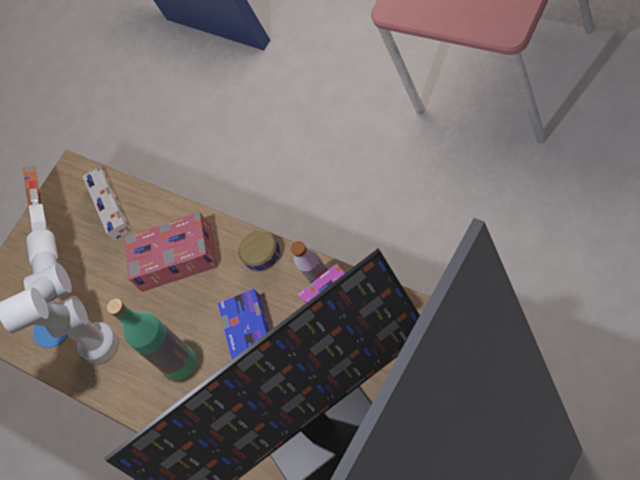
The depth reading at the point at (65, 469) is 338cm.
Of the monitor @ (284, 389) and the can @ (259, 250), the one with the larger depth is the can.
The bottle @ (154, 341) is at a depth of 236cm.
